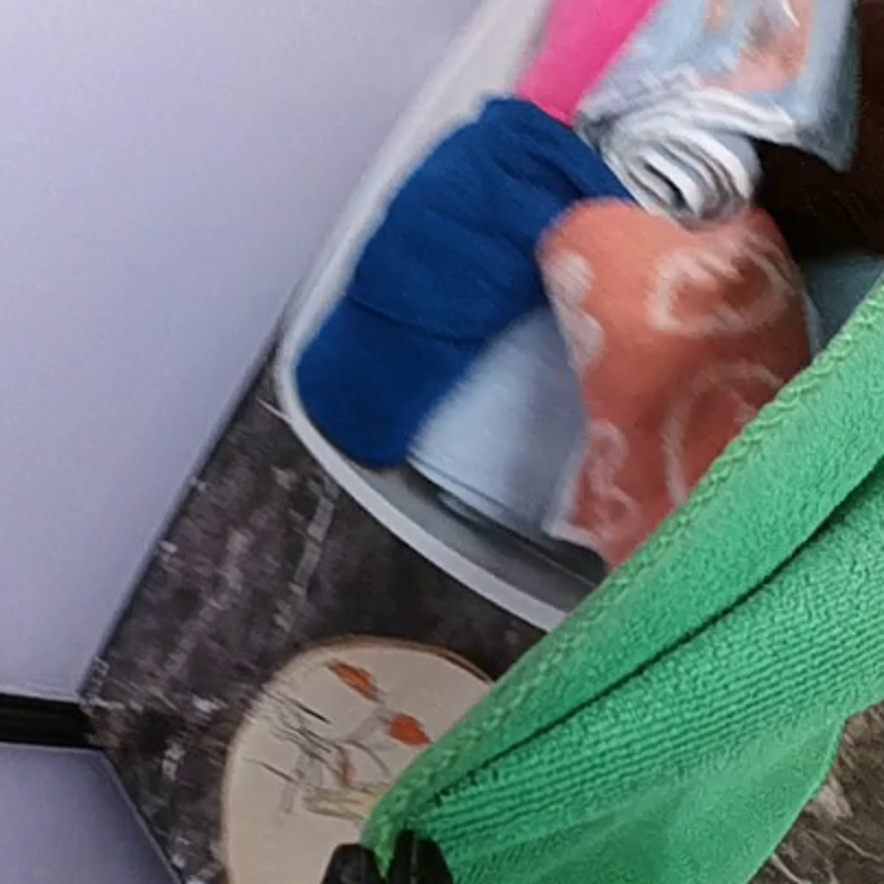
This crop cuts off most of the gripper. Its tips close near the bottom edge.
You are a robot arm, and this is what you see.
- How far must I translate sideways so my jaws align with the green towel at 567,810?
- Approximately 2.4 cm right.
